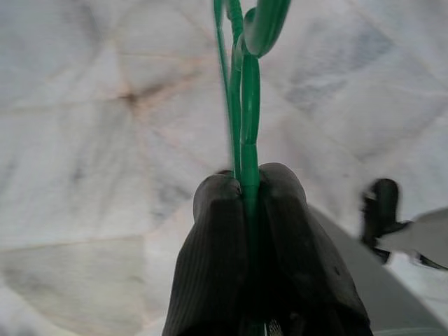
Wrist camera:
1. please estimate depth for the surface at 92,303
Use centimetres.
In camera coordinates, the surface at 92,303 has a depth of 64.6 cm.
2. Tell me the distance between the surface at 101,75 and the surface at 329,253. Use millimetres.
The straight-line distance between the surface at 101,75 and the surface at 329,253 is 673 mm.
